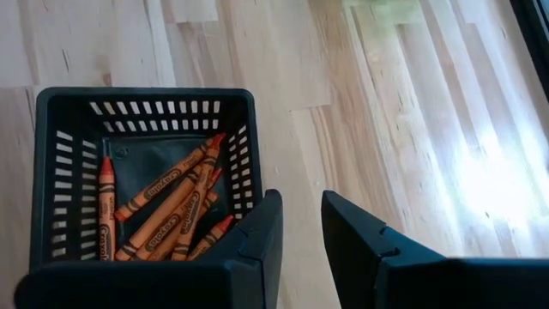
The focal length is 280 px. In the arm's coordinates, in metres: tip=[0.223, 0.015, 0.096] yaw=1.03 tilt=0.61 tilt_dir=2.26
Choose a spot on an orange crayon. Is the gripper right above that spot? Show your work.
Orange crayon: pixel (141, 198)
Spot straight below the gripper: (260, 208)
Offset right in the image ≈ -0.082 m
Offset up in the image ≈ 0.005 m
Image right, in the arm's axes = (cos(yaw), sin(yaw)) = (cos(1.03), sin(1.03)) = (0.515, 0.857)
Image up, in the arm's axes = (-sin(yaw), cos(yaw)) = (-0.857, 0.515)
Move = offset right × image right + offset up × image up = -0.082 × (0.515, 0.857) + 0.005 × (-0.857, 0.515) = (-0.047, -0.068) m
New position = tip + move = (0.223, 0.015) + (-0.047, -0.068) = (0.176, -0.053) m
Distance to move = √((-0.047)² + (-0.068)²) = 0.083 m
Lined up (within 0.02 m)? 0.083 ≥ 0.02, so no
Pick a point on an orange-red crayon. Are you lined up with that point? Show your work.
Orange-red crayon: pixel (184, 215)
Spot straight below the gripper: (260, 208)
Offset right in the image ≈ -0.055 m
Offset up in the image ≈ -0.005 m
Image right, in the arm's axes = (cos(yaw), sin(yaw)) = (cos(1.03), sin(1.03)) = (0.515, 0.857)
Image up, in the arm's axes = (-sin(yaw), cos(yaw)) = (-0.857, 0.515)
Move = offset right × image right + offset up × image up = -0.055 × (0.515, 0.857) + (-0.005) × (-0.857, 0.515) = (-0.024, -0.050) m
New position = tip + move = (0.223, 0.015) + (-0.024, -0.050) = (0.199, -0.035) m
Distance to move = √((-0.024)² + (-0.050)²) = 0.055 m
Lined up (within 0.02 m)? 0.055 ≥ 0.02, so no
